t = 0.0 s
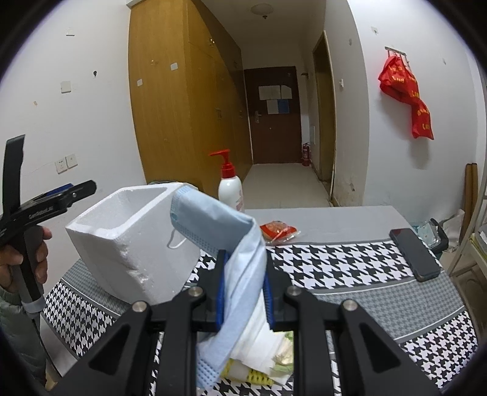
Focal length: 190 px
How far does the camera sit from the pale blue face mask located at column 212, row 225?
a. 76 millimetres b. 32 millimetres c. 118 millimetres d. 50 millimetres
c
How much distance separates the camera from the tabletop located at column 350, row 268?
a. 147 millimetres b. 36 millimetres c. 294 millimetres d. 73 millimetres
c
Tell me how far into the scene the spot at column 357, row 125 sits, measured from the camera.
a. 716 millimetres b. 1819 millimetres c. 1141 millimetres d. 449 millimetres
c
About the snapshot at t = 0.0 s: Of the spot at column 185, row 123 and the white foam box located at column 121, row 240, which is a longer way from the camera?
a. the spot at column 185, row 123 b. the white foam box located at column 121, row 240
a
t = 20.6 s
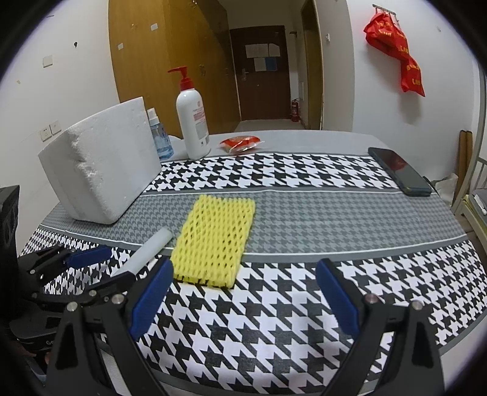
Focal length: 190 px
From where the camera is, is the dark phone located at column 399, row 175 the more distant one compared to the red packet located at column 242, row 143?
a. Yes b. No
b
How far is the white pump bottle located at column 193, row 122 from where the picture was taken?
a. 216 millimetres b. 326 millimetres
b
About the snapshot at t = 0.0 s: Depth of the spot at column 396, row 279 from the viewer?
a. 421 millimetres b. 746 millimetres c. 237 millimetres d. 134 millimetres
c
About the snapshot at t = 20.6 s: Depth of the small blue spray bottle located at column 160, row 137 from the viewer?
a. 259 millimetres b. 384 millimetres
b
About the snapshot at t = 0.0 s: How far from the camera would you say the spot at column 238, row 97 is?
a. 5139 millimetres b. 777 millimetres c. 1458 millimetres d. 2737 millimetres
d
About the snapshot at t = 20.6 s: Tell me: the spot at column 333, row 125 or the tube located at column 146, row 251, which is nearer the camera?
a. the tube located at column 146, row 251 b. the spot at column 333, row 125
a
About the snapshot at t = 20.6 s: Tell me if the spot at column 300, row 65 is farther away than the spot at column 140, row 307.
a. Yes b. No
a
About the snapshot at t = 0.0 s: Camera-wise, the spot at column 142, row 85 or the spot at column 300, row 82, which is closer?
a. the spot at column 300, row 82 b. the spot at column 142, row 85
b
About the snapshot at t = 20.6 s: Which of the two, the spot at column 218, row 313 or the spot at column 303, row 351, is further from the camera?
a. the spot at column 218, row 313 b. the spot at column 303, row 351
a
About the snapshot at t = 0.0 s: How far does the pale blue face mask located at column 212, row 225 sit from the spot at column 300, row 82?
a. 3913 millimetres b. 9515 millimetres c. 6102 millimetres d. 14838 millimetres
a
